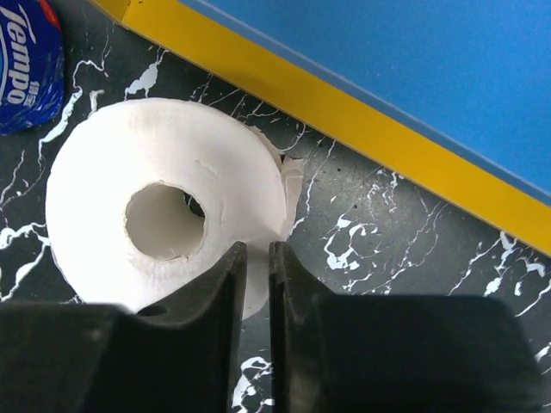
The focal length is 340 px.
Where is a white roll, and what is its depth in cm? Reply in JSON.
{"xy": [129, 241], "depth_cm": 15.0}
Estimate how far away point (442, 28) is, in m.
0.096
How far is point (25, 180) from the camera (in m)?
0.248
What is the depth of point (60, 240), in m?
0.150
